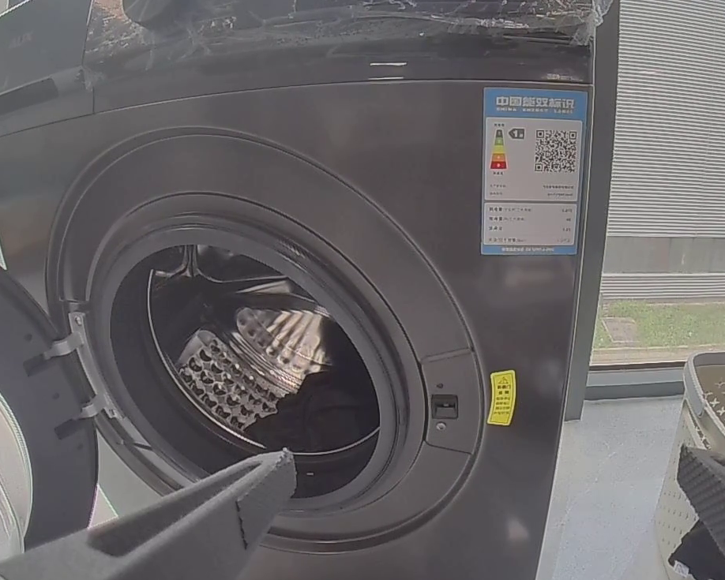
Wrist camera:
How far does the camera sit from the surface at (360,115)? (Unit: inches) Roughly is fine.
10

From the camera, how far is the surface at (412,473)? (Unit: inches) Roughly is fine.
15

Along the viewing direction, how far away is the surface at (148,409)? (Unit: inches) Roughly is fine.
18

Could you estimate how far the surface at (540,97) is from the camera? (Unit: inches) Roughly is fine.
9

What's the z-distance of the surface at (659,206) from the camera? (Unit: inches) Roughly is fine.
30

